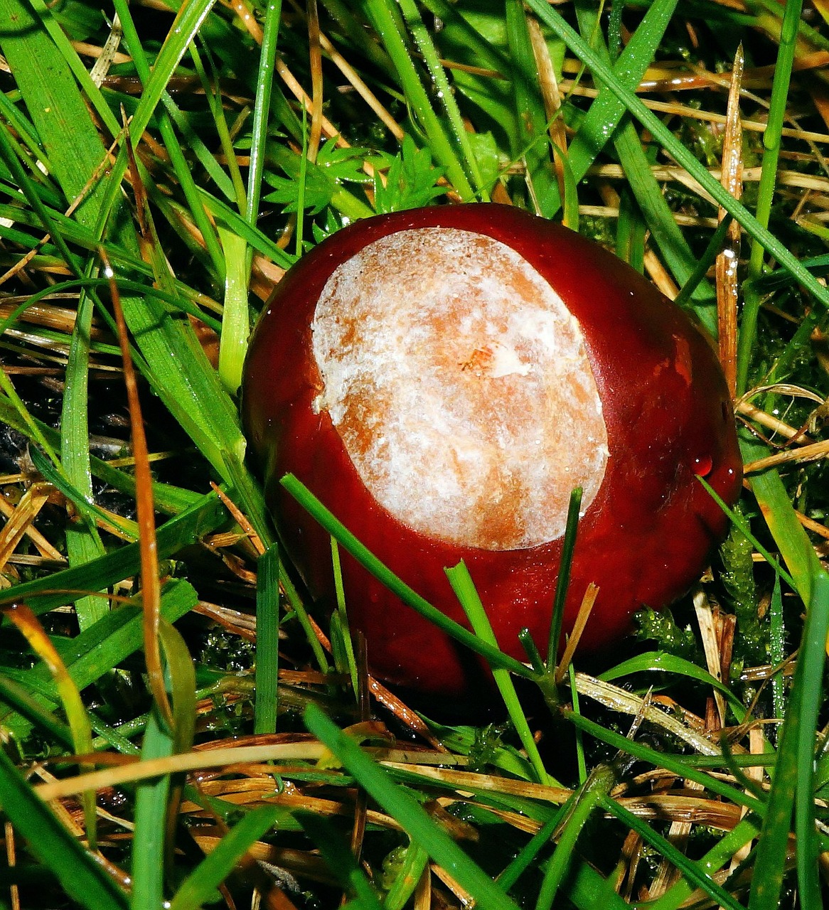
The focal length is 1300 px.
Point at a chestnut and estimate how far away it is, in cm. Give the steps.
Pixel: (487, 429)
Opposite edges: (261, 317), (716, 539)
Apparent size = sqrt((716 - 261)**2 + (539 - 317)**2) = 506 px
Physical size ~ 3.4 cm
Distance from the camera = focal length * physical size / apparent size = 1300 * 3.4 / 506 = 8.7 cm
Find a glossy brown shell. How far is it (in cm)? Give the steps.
Pixel: (614, 528)
Opposite edges: (261, 470), (734, 448)
Apparent size = sqrt((734 - 261)**2 + (470 - 448)**2) = 474 px
Physical size ~ 3.3 cm
Distance from the camera = focal length * physical size / apparent size = 1300 * 3.3 / 474 = 9.1 cm
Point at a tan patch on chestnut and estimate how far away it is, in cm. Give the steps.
Pixel: (458, 389)
Opposite edges: (371, 244), (554, 539)
Apparent size = sqrt((554 - 371)**2 + (539 - 244)**2) = 347 px
Physical size ~ 2.3 cm
Distance from the camera = focal length * physical size / apparent size = 1300 * 2.3 / 347 = 8.6 cm
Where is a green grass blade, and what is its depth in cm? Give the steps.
Pixel: (79, 453)
Opposite edges: (82, 292), (84, 628)
Apparent size = sqrt((84 - 82)**2 + (628 - 292)**2) = 336 px
Physical size ~ 2.6 cm
Distance from the camera = focal length * physical size / apparent size = 1300 * 2.6 / 336 = 10.1 cm
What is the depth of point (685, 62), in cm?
11.3
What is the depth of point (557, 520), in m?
0.086
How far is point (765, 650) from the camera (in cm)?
10.1
